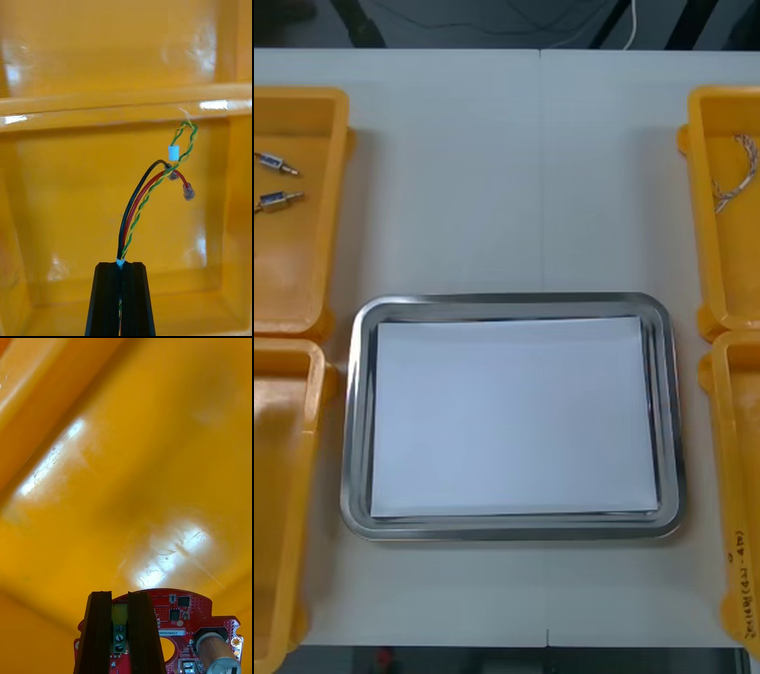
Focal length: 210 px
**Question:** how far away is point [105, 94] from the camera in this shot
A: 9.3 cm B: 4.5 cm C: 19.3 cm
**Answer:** C

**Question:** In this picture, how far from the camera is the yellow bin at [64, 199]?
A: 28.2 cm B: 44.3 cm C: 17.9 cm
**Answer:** A

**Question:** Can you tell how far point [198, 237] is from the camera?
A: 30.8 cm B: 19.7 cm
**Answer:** A

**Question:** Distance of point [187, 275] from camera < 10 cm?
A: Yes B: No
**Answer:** B

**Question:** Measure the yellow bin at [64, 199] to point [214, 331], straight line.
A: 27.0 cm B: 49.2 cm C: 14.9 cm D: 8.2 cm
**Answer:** A

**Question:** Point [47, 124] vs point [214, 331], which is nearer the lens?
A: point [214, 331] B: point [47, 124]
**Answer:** B

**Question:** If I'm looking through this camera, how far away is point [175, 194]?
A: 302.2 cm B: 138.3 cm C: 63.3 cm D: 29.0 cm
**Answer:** D

